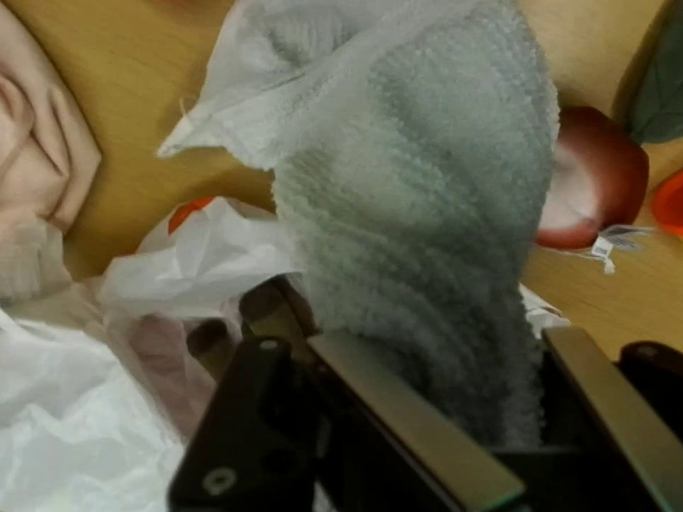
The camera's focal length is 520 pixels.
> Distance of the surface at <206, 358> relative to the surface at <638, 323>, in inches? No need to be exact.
13
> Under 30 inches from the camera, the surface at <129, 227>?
Yep
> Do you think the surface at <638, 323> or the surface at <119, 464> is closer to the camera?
surface at <119, 464>
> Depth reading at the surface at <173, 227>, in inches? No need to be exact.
13
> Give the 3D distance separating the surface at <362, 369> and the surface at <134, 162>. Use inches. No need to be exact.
12
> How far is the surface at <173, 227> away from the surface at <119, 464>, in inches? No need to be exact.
6
